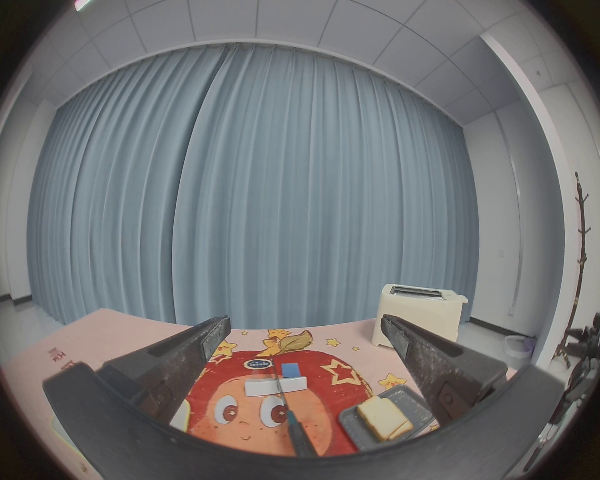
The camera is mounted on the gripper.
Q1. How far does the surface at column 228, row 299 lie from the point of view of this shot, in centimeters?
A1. 93.9 cm.

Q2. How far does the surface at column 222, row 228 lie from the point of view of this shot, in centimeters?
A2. 92.8 cm.

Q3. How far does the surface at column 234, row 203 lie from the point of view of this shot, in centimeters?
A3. 92.8 cm.

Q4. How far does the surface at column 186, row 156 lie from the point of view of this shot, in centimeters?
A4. 80.8 cm.

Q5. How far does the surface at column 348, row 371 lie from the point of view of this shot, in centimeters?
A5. 29.5 cm.

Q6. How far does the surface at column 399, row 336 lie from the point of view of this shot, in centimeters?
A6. 6.8 cm.

